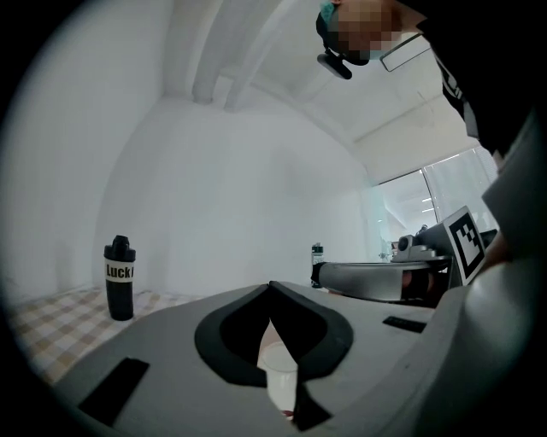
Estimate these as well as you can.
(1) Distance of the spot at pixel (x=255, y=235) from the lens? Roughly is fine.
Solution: 626 millimeters
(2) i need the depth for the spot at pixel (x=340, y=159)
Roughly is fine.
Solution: 1263 millimeters
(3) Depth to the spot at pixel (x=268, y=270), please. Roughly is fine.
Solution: 618 millimeters
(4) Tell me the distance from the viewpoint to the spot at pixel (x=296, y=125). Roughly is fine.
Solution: 1007 millimeters
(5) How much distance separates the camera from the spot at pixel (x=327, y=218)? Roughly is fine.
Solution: 919 millimeters
